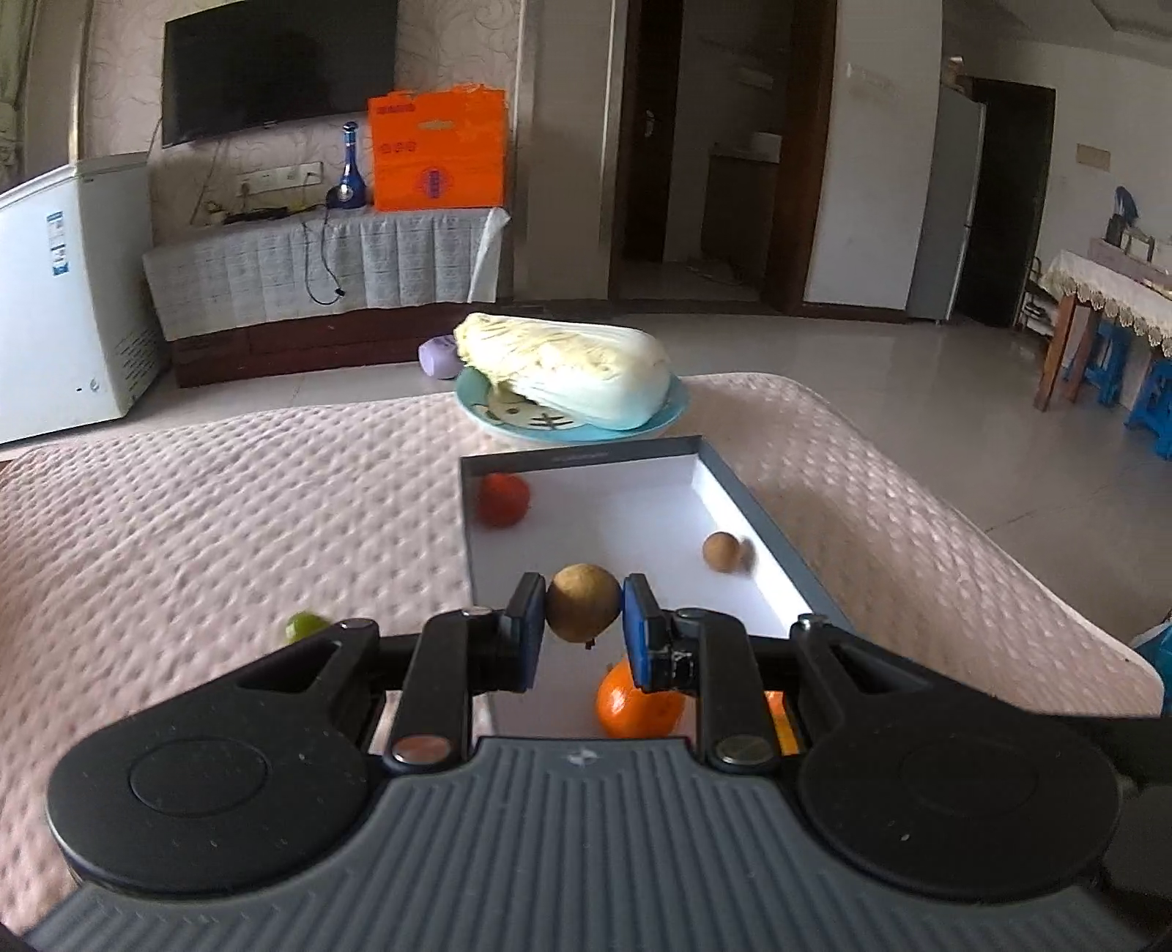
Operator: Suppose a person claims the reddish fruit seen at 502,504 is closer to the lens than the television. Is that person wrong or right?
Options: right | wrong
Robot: right
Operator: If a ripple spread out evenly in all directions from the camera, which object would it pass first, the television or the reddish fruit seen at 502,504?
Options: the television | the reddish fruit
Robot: the reddish fruit
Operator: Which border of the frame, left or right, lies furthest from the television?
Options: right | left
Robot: right
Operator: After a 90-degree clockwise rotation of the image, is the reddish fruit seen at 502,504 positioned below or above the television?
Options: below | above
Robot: below
